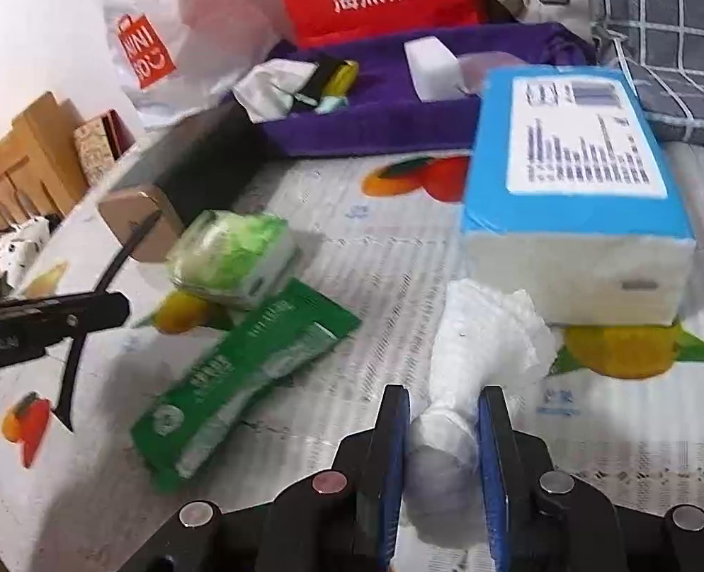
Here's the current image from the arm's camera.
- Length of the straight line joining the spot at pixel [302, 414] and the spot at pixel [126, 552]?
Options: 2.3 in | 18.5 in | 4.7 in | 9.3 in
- 4.7 in
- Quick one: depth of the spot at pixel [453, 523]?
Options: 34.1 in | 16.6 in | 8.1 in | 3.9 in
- 3.9 in
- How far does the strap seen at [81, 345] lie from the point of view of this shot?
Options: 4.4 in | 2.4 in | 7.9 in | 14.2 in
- 7.9 in
